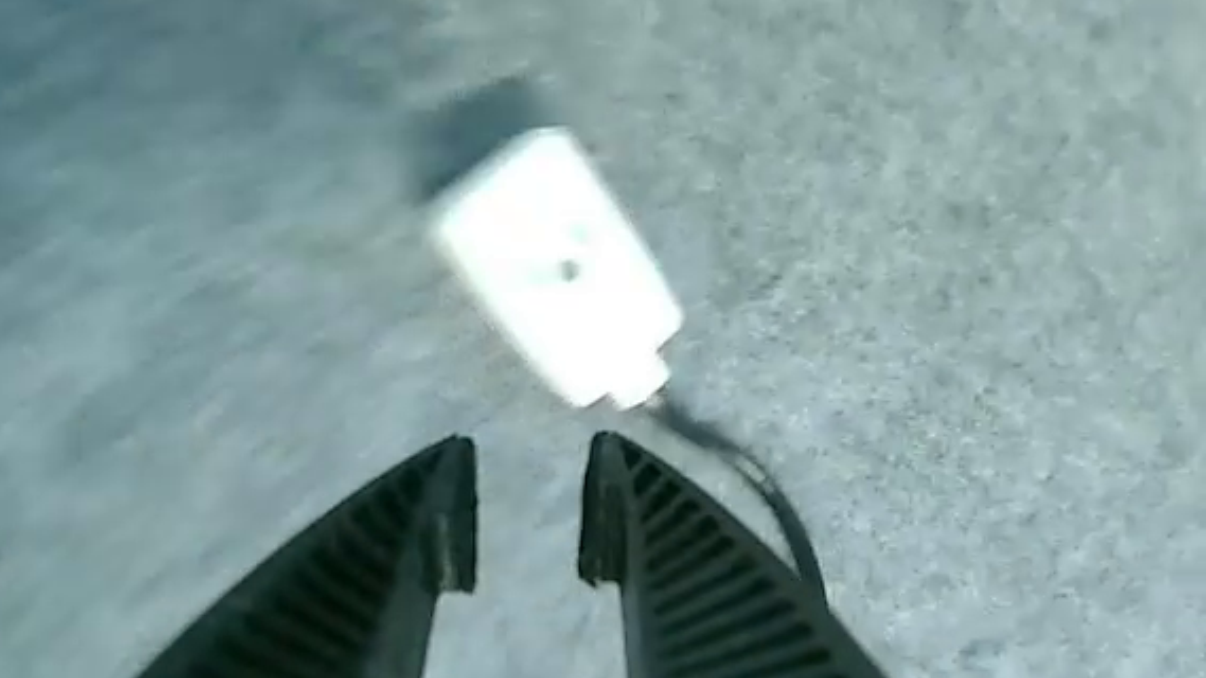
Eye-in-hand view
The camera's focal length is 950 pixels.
Prompt: In the real world, how wide is the white two-prong plug seen at (535, 234) in inches?
Response: 1.5

Prompt: how big is the white two-prong plug seen at (535, 234) lengthwise
[inches]
Response: 2.6

